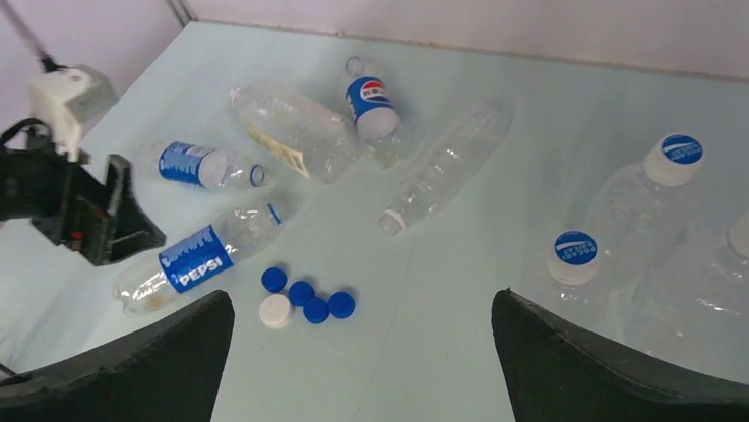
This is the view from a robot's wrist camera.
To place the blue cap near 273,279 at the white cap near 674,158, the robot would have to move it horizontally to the right in the image.
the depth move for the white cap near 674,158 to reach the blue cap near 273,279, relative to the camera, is farther
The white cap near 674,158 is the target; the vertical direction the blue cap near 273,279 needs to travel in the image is up.
